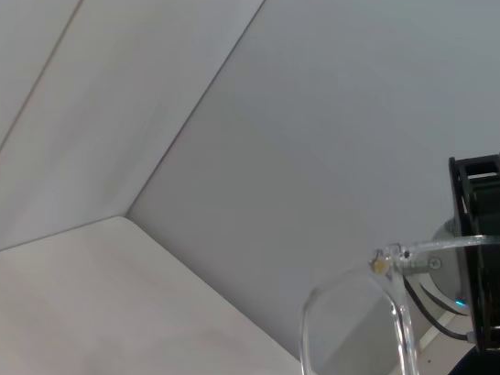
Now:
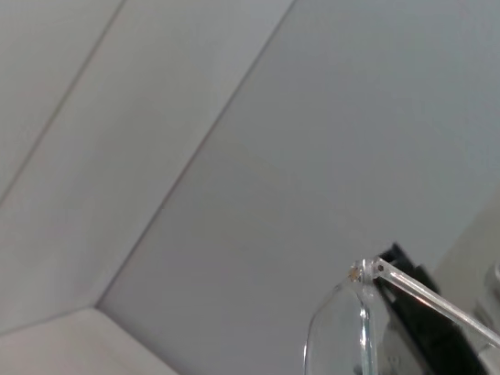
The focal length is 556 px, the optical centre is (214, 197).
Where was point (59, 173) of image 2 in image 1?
[83, 76]
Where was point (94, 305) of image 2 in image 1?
[123, 214]
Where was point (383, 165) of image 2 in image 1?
[432, 72]
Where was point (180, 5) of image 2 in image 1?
out of view
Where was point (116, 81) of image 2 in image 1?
out of view
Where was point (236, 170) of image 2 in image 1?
[272, 77]
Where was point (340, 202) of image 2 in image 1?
[382, 112]
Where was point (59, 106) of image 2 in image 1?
[81, 0]
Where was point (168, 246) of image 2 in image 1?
[197, 155]
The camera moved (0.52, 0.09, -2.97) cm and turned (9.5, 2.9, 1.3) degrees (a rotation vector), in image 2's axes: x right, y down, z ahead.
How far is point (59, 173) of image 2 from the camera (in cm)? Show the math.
In image 1: (83, 76)
Lens distortion: small
With the camera's turn undone = (83, 76) rotated by (-9.5, -2.9, -1.3) degrees = (54, 172)
Shift in x = 54 - 59 = -5 px, too small to triangulate
Depth ≈ 53.8 cm
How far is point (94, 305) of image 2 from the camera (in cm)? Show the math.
In image 1: (123, 214)
Lens distortion: small
With the camera's turn undone = (123, 214) rotated by (-9.5, -2.9, -1.3) degrees = (93, 311)
Shift in y = 311 - 305 = 6 px, too small to triangulate
Depth ≈ 85.0 cm
